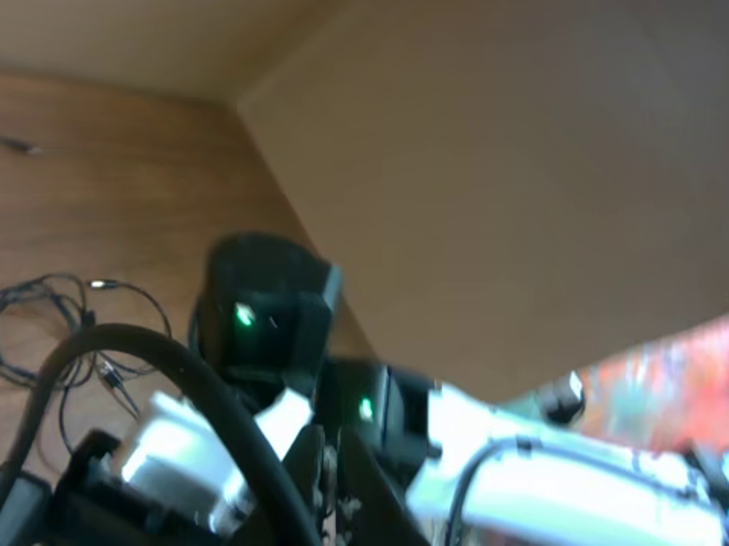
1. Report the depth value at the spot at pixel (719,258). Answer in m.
Roughly 0.763 metres.
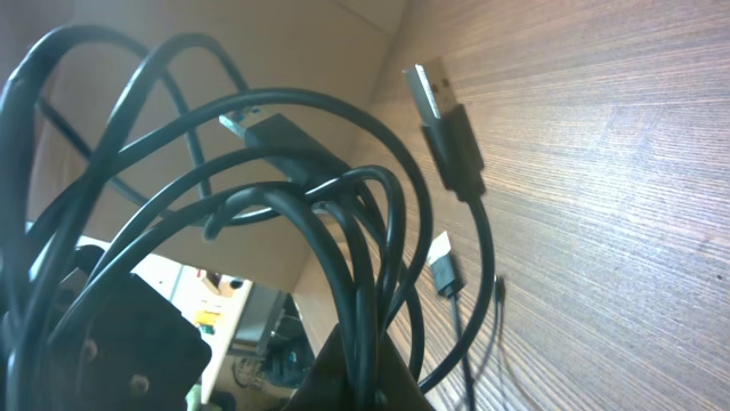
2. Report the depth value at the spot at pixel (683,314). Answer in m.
Roughly 0.237 metres.
